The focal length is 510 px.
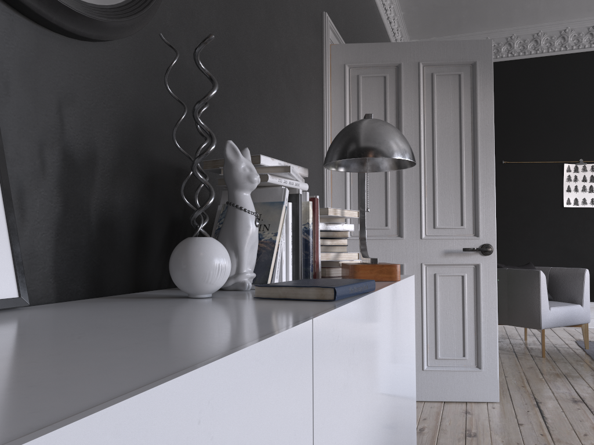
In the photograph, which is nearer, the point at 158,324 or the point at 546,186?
the point at 158,324

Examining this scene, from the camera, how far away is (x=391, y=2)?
19.2 ft

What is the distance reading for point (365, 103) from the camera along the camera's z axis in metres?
3.45

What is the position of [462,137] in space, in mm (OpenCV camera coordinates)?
(1093, -632, 3394)

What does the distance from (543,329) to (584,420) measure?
1868 mm

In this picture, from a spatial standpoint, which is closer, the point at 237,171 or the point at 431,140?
the point at 237,171

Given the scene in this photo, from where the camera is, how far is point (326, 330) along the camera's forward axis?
843 millimetres

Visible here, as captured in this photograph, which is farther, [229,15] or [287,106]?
[287,106]

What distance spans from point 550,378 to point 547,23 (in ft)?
15.9

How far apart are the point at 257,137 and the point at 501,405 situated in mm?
2338

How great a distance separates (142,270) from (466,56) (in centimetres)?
280

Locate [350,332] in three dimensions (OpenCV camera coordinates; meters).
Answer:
(0.11, 0.20, 1.01)

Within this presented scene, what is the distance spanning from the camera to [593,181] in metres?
6.51

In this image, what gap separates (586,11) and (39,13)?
23.0 ft

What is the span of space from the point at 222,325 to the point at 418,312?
2.83 metres

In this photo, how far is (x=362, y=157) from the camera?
66.2 inches

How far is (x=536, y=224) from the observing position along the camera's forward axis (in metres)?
6.70

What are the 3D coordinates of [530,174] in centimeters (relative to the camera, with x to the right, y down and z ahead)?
(306, -76, 674)

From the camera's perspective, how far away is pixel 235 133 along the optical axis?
80.7 inches

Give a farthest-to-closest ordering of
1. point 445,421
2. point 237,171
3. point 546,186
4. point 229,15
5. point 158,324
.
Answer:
point 546,186
point 445,421
point 229,15
point 237,171
point 158,324

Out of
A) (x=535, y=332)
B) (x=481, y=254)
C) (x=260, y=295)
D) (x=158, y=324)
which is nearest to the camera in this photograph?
(x=158, y=324)

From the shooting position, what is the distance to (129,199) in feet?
4.60

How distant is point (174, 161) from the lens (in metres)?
1.62
